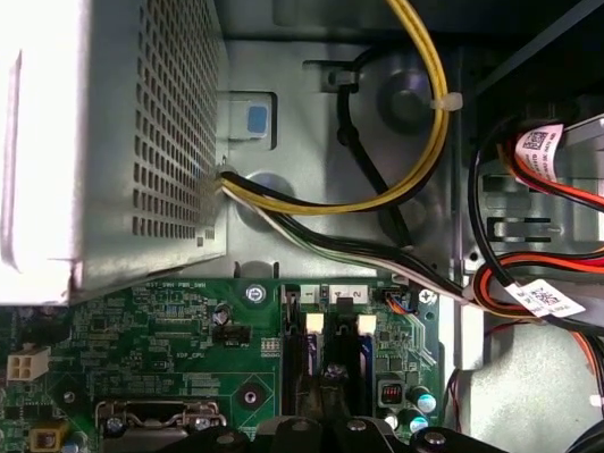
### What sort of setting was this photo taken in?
Inside an open desktop computer case

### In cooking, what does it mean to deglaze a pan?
Adding liquid to loosen the browned bits

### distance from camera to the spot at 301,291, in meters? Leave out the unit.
0.191

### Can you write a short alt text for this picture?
A gripper reaches over a green circuit board inside a computer, with bundled cables and a perforated metal box nearby.

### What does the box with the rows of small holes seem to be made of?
Bare grey metal

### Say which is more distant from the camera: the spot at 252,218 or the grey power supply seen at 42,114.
spot at 252,218

